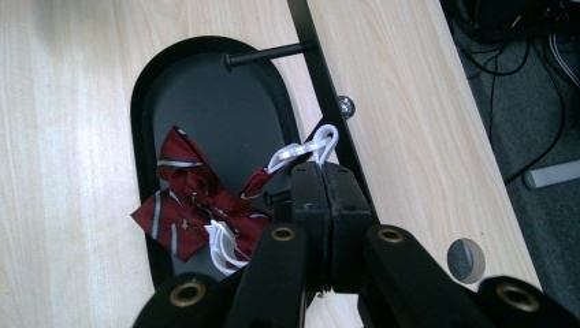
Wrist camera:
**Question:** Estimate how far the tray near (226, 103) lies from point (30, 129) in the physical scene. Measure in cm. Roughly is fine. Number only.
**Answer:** 19

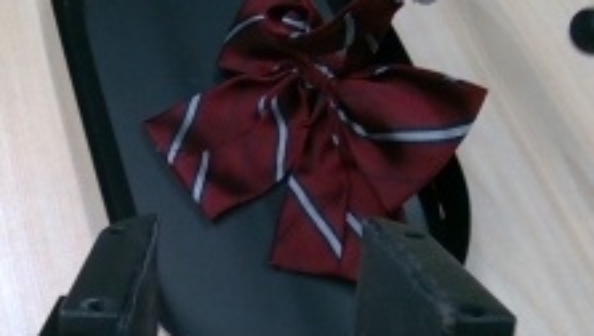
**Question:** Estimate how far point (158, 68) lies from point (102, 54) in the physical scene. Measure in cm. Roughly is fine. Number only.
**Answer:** 3

